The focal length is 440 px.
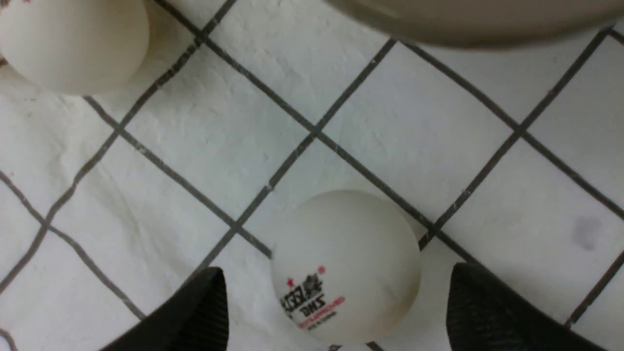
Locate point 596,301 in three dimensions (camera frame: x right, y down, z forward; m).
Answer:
(0.084, 0.036, 0.135)

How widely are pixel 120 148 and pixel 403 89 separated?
0.093 meters

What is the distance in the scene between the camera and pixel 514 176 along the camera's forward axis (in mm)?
137

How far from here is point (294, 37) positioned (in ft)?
0.463

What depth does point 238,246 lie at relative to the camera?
5.56 inches

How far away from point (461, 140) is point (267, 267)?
7.3 cm

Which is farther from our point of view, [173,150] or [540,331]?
[173,150]

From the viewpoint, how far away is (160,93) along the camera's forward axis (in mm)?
143

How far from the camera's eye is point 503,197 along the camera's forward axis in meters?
0.137

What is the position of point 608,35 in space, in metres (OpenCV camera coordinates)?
(0.088, -0.045, 0.136)

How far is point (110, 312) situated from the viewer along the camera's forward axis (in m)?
0.143

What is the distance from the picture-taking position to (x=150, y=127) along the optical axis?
0.143 m

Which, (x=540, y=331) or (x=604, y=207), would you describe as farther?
(x=604, y=207)

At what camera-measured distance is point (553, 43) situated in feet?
0.449

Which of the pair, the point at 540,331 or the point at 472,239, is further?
the point at 472,239

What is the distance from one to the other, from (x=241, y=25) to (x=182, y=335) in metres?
0.098

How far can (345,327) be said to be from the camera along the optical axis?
0.118 meters

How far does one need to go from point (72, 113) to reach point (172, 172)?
3.8cm

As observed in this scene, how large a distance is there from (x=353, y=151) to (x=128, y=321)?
0.090 metres

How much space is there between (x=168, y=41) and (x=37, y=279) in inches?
3.49

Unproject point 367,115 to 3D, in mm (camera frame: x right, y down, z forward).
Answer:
(15, -21, 139)
